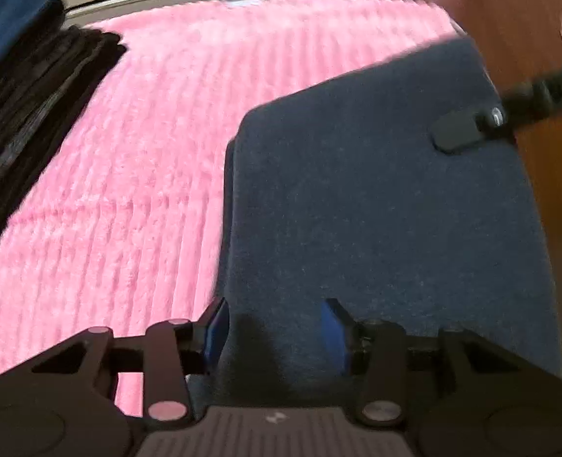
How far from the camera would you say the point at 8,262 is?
12.26 inches

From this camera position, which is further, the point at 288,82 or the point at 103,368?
the point at 288,82

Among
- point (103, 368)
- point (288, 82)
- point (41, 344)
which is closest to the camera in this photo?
point (103, 368)

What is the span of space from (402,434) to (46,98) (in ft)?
1.473

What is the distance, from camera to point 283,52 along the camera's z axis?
0.370m

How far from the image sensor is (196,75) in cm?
37.1

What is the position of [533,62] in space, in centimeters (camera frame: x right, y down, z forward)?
(94.6, -62.6, 102.7)

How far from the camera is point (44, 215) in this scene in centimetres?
32.5

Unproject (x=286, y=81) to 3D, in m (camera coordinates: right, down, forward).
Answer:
(0.005, -0.149, 0.351)

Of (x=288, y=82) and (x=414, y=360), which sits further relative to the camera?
(x=288, y=82)

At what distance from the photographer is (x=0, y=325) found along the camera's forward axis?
0.285 metres

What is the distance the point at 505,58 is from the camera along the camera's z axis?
1.045m

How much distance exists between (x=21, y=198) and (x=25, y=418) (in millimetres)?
382

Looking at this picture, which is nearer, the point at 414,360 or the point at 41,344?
the point at 414,360

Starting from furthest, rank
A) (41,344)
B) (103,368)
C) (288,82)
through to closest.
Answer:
(288,82)
(41,344)
(103,368)

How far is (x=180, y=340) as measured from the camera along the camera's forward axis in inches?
3.94

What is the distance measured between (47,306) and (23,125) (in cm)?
20.5

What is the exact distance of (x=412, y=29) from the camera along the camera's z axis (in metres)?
0.368

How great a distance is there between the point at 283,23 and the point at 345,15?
0.249ft

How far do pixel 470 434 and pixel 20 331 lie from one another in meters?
0.373

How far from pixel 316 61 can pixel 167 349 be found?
348 millimetres

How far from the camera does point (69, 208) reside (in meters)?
0.324

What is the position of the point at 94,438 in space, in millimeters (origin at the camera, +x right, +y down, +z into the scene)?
(-33, 37, 50)
